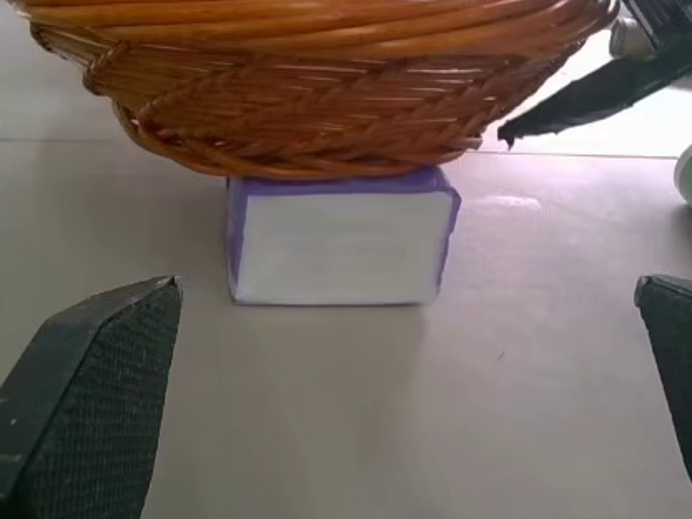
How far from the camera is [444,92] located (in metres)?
0.240

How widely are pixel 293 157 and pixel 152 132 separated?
0.174 feet

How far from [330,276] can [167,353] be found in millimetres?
186

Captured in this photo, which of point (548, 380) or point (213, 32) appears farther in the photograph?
point (548, 380)

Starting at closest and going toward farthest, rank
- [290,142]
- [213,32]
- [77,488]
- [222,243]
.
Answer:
[77,488] → [213,32] → [290,142] → [222,243]

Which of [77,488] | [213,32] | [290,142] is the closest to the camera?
[77,488]

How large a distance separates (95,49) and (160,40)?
0.072ft

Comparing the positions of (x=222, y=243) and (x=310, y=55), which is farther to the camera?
(x=222, y=243)

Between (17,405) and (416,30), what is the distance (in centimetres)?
18.4

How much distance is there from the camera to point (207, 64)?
0.217m

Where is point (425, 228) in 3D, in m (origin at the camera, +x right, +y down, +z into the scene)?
(0.033, -0.013, 0.277)

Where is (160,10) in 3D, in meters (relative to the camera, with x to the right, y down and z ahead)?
(-0.056, -0.075, 0.199)

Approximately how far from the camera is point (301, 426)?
22.0cm

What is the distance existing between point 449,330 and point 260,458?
10.6 centimetres

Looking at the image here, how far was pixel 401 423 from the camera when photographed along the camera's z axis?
0.228m

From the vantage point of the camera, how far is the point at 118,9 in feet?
0.645

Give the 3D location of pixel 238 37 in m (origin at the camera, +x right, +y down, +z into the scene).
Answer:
(-0.033, -0.069, 0.205)

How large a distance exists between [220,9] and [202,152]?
0.200 ft

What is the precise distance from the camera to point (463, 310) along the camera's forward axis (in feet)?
0.955

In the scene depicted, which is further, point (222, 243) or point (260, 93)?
point (222, 243)

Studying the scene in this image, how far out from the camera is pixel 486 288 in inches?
12.10

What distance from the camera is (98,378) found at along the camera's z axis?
71 mm

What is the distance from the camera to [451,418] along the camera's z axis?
233mm
